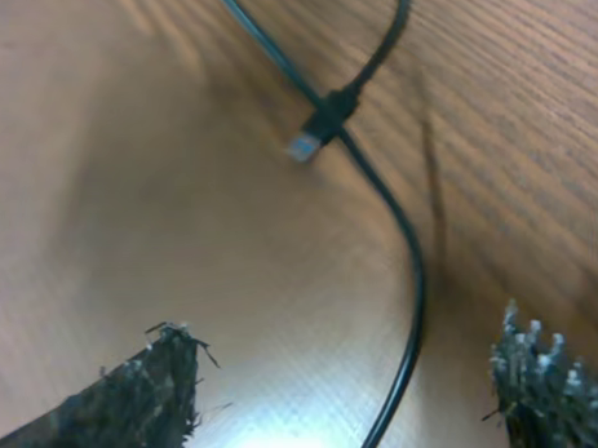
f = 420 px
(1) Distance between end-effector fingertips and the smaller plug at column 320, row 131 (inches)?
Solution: 5.5 inches
